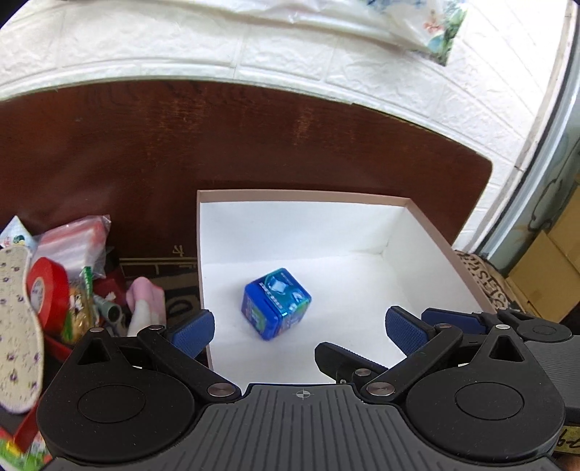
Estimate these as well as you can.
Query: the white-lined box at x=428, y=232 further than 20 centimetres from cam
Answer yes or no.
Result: yes
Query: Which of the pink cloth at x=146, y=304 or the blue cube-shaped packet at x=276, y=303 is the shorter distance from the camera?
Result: pink cloth
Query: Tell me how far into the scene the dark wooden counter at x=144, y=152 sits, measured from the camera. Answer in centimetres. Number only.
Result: 23.2
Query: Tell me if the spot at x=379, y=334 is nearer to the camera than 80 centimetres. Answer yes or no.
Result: yes
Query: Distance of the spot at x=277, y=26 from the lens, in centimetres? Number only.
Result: 21.1
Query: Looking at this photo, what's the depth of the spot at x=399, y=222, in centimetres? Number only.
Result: 40.5
